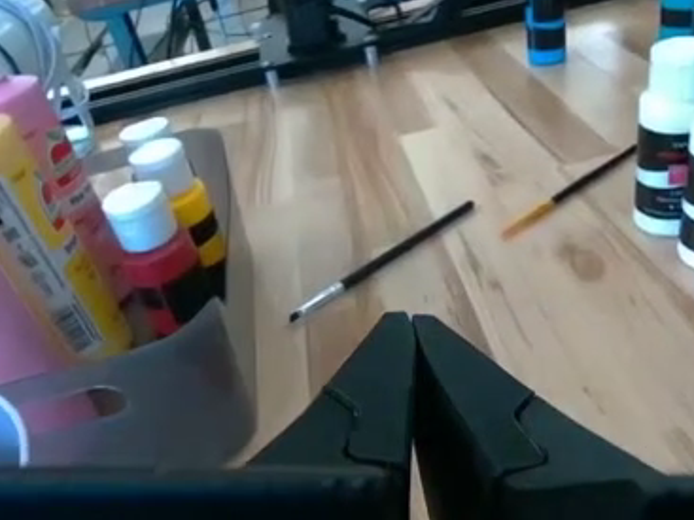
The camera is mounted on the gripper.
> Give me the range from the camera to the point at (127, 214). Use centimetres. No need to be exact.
26 cm
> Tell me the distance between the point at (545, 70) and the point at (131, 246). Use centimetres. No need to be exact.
42 cm
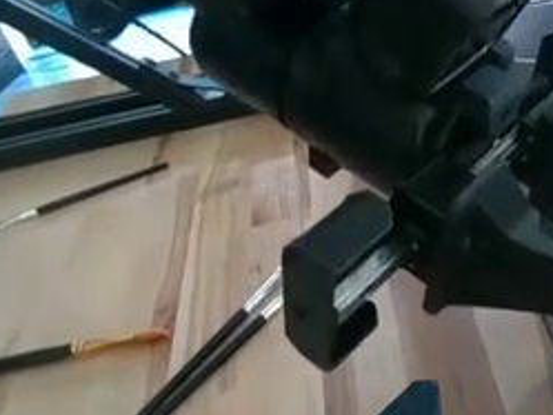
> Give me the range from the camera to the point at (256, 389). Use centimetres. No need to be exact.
39 cm
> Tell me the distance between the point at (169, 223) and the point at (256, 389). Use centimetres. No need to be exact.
20 cm
